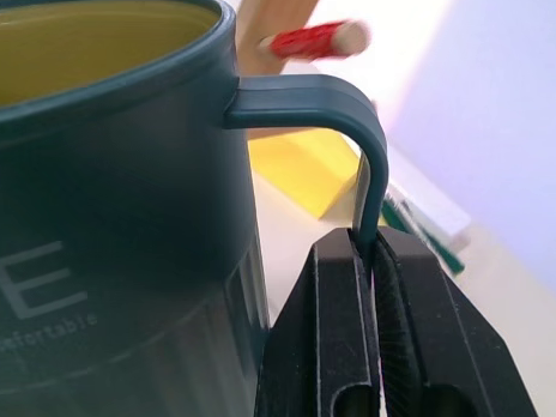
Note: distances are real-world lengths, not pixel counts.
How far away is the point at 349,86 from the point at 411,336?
4.4 centimetres

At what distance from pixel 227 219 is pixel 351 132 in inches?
1.11

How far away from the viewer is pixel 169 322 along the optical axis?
0.284 feet

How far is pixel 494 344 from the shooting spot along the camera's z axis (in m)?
0.062

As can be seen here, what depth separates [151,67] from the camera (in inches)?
2.60

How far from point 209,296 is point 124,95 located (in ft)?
0.137

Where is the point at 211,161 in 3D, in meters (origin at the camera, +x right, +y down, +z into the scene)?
(-0.011, -0.008, 0.082)

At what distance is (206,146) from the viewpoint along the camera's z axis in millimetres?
80

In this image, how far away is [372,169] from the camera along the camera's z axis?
0.263 feet

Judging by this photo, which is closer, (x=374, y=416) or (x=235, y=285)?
(x=374, y=416)

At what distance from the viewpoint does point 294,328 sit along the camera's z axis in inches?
2.61

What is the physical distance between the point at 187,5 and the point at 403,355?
0.294 feet

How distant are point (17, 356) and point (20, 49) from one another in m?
0.080

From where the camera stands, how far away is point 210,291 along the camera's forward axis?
0.296ft

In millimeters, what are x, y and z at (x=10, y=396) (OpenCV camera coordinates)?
(-44, 31, 79)

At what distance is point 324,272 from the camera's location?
74 mm

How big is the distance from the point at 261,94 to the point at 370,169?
0.023 m

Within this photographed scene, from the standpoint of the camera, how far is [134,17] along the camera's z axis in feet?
0.386

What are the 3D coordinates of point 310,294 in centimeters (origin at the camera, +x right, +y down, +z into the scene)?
(0.5, 1.3, 7.2)

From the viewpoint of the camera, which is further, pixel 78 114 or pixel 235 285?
pixel 235 285

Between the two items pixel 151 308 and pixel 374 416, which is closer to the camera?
pixel 374 416
